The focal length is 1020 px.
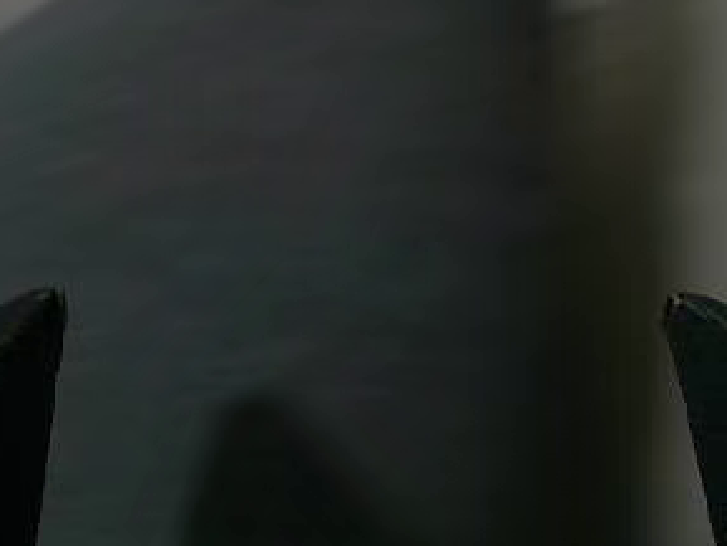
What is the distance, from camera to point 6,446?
8.9 centimetres

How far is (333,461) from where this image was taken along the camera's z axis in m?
0.117

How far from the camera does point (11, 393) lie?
0.298 ft

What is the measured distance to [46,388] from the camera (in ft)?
0.343

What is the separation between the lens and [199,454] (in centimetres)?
12.1
